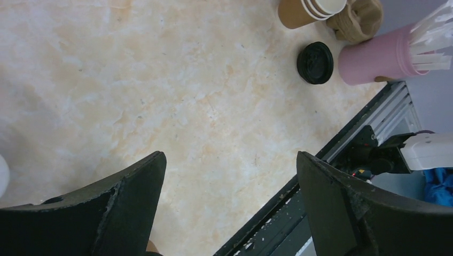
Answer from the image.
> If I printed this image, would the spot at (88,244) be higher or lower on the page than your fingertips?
lower
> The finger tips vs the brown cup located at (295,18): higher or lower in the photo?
lower
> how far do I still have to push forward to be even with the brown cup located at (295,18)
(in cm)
37.5 cm
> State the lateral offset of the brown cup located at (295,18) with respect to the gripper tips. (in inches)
right by 5.0 in
